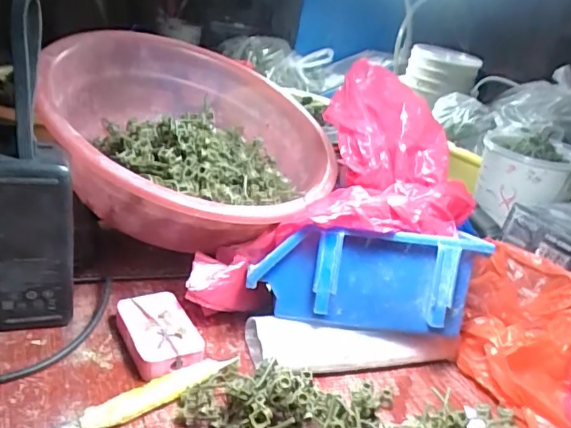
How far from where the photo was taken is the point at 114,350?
1.213 ft

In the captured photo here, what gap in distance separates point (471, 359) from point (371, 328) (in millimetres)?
87

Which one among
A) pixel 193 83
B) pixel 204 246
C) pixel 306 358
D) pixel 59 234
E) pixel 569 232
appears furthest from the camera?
pixel 193 83

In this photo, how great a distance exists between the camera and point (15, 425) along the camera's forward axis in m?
0.304

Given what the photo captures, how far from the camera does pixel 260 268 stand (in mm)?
374

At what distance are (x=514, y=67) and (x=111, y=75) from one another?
4.059 ft

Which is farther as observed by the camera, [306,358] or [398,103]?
[398,103]

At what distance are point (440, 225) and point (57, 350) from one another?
0.966 ft

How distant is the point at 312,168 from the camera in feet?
1.647

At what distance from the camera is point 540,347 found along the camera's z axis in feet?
1.228

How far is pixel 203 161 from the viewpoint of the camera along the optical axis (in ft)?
1.309

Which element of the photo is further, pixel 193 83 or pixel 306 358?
pixel 193 83

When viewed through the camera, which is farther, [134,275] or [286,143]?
[286,143]

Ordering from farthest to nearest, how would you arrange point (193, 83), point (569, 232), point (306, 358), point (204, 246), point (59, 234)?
1. point (193, 83)
2. point (569, 232)
3. point (204, 246)
4. point (306, 358)
5. point (59, 234)

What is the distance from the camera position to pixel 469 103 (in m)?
0.794

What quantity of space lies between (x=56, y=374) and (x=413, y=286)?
0.854 ft

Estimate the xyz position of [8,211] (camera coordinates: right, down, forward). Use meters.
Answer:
(-0.174, -0.002, 0.320)

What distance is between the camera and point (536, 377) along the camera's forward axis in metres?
0.384

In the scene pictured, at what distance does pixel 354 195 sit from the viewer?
0.373m

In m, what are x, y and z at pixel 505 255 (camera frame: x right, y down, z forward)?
(0.220, 0.041, 0.511)

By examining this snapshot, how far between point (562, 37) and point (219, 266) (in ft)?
4.425

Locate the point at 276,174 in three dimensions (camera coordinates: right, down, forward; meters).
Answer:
(-0.008, -0.035, 0.450)

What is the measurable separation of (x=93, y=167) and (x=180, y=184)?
6.1 centimetres
